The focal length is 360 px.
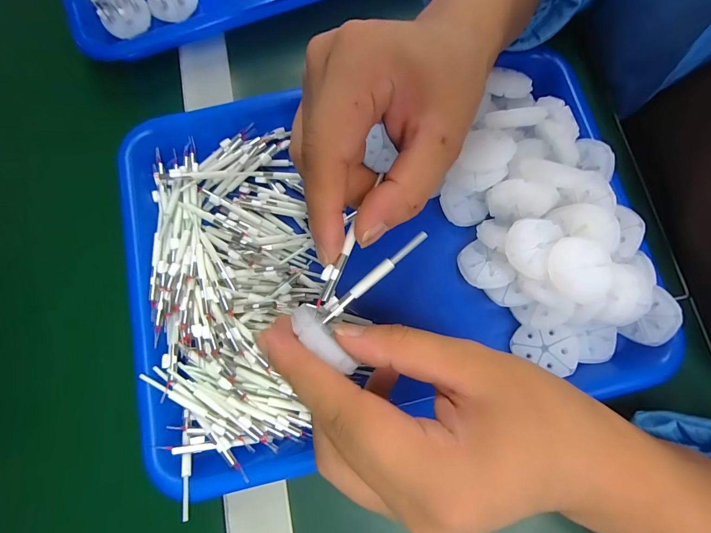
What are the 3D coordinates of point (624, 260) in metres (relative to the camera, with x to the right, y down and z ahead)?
(0.167, -0.004, 0.220)

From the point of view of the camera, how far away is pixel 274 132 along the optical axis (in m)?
0.270

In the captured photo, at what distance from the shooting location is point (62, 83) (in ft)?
1.800

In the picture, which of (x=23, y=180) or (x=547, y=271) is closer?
(x=547, y=271)

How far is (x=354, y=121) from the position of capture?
0.141 m

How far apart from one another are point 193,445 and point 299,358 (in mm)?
123

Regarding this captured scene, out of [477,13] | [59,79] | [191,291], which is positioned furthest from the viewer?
[59,79]

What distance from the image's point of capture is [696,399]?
0.251 meters

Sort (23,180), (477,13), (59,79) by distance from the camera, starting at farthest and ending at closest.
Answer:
(23,180) → (59,79) → (477,13)

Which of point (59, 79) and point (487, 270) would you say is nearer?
point (487, 270)

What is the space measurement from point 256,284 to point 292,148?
0.093 meters

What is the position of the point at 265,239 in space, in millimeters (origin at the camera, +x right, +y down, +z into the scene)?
(-62, -19, 244)

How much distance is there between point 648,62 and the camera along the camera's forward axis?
0.250 metres

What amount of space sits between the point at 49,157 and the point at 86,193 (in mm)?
78

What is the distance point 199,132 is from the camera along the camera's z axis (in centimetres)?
26.0

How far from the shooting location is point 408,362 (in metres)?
0.152

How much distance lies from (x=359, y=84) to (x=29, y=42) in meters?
0.623

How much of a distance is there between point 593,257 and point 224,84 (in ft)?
1.008

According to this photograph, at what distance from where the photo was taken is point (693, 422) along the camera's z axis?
19.8 centimetres

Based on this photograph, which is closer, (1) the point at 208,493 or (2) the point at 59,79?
(1) the point at 208,493

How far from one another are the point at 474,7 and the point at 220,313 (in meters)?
0.227

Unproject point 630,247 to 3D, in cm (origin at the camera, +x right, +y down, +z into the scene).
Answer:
(17.0, -1.2, 21.9)

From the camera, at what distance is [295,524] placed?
0.798 ft
